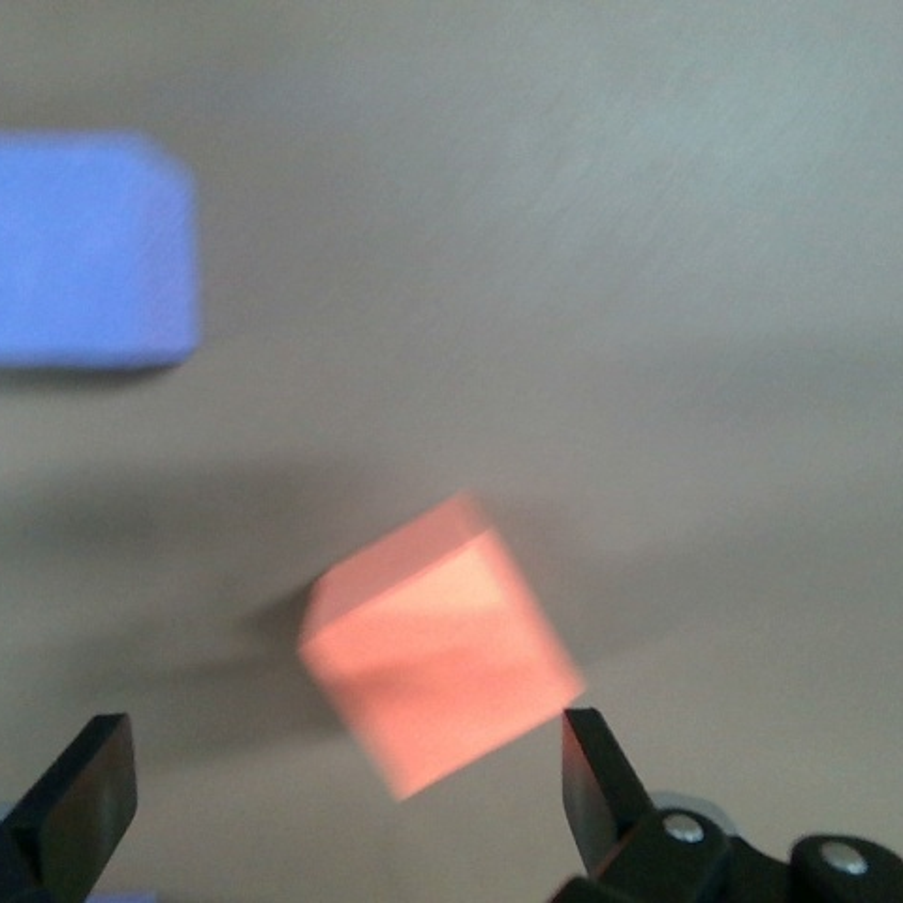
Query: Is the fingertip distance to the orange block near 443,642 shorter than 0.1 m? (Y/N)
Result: Y
